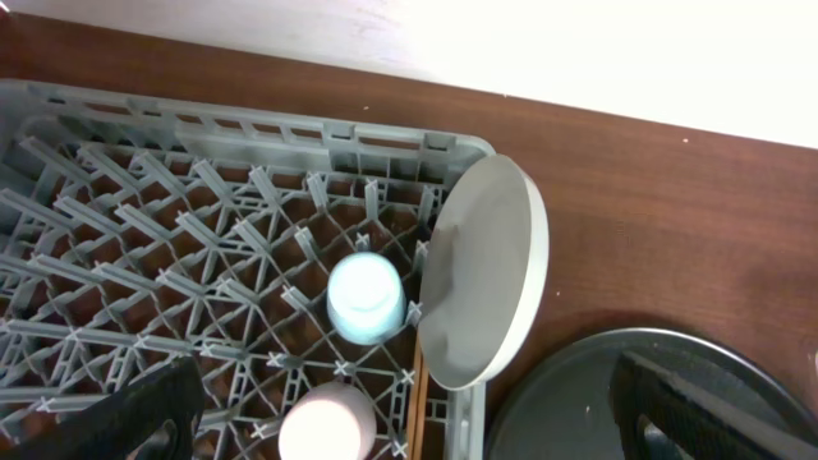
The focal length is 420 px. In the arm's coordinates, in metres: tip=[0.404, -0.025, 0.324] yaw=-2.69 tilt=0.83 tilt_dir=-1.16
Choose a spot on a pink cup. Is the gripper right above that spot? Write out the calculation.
Pink cup: pixel (329, 422)
Spot straight below the gripper: (392, 390)
Error right in the picture ~ -0.045 m
Error up in the picture ~ -0.022 m
Picture right, in the arm's axes = (cos(yaw), sin(yaw)) = (cos(-2.69), sin(-2.69)) = (-0.900, -0.436)
Picture up, in the arm's axes = (-sin(yaw), cos(yaw)) = (0.436, -0.900)
Move = error right * picture right + error up * picture up = -0.045 * (-0.900, -0.436) + (-0.022) * (0.436, -0.900) = (0.031, 0.039) m
Target = tip + move = (0.404, -0.025) + (0.031, 0.039) = (0.435, 0.014) m
Distance to move = sqrt(0.031**2 + 0.039**2) = 0.050 m
Lined up (within 0.02 m)? 0.050 >= 0.02, so no
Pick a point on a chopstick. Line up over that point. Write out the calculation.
Chopstick: pixel (418, 396)
Spot straight below the gripper: (392, 390)
Error right in the picture ~ 0.024 m
Error up in the picture ~ -0.006 m
Picture right, in the arm's axes = (cos(yaw), sin(yaw)) = (cos(-2.69), sin(-2.69)) = (-0.900, -0.436)
Picture up, in the arm's axes = (-sin(yaw), cos(yaw)) = (0.436, -0.900)
Move = error right * picture right + error up * picture up = 0.024 * (-0.900, -0.436) + (-0.006) * (0.436, -0.900) = (-0.024, -0.005) m
Target = tip + move = (0.404, -0.025) + (-0.024, -0.005) = (0.380, -0.030) m
Distance to move = sqrt((-0.024)**2 + (-0.005)**2) = 0.025 m
Lined up before moving (within 0.02 m)? 0.025 >= 0.02, so no
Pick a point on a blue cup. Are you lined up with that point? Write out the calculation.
Blue cup: pixel (367, 297)
Spot straight below the gripper: (392, 390)
Error right in the picture ~ -0.022 m
Error up in the picture ~ 0.067 m
Picture right, in the arm's axes = (cos(yaw), sin(yaw)) = (cos(-2.69), sin(-2.69)) = (-0.900, -0.436)
Picture up, in the arm's axes = (-sin(yaw), cos(yaw)) = (0.436, -0.900)
Move = error right * picture right + error up * picture up = -0.022 * (-0.900, -0.436) + 0.067 * (0.436, -0.900) = (0.049, -0.051) m
Target = tip + move = (0.404, -0.025) + (0.049, -0.051) = (0.453, -0.076) m
Distance to move = sqrt(0.049**2 + (-0.051)**2) = 0.071 m
Lined up (within 0.02 m)? 0.071 >= 0.02, so no
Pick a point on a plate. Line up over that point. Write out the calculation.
Plate: pixel (485, 288)
Spot straight below the gripper: (392, 390)
Error right in the picture ~ 0.071 m
Error up in the picture ~ 0.076 m
Picture right, in the arm's axes = (cos(yaw), sin(yaw)) = (cos(-2.69), sin(-2.69)) = (-0.900, -0.436)
Picture up, in the arm's axes = (-sin(yaw), cos(yaw)) = (0.436, -0.900)
Move = error right * picture right + error up * picture up = 0.071 * (-0.900, -0.436) + 0.076 * (0.436, -0.900) = (-0.031, -0.099) m
Target = tip + move = (0.404, -0.025) + (-0.031, -0.099) = (0.373, -0.124) m
Distance to move = sqrt((-0.031)**2 + (-0.099)**2) = 0.104 m
Lined up before moving (within 0.02 m)? 0.104 >= 0.02, so no
